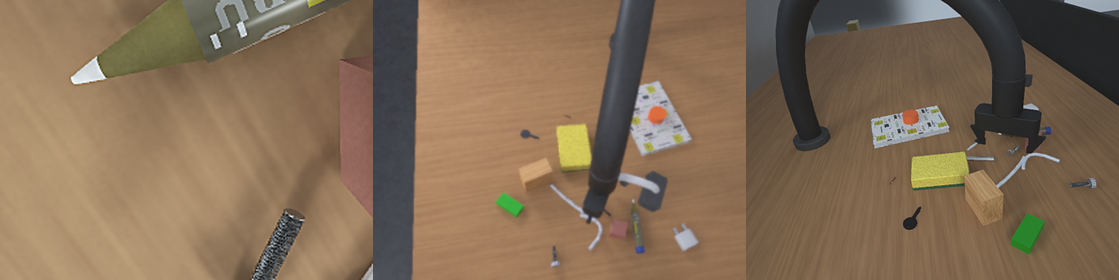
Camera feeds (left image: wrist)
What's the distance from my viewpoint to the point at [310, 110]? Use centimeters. Somewhere near 12.6 centimeters.
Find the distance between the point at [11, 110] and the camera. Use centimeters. I'd estimate 12.5 centimeters.
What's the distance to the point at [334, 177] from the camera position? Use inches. Around 5.1 inches.
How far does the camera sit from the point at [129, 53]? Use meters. I'd say 0.108 meters.
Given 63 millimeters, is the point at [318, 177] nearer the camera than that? no
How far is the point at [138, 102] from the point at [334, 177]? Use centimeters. Somewhere around 5.5 centimeters.
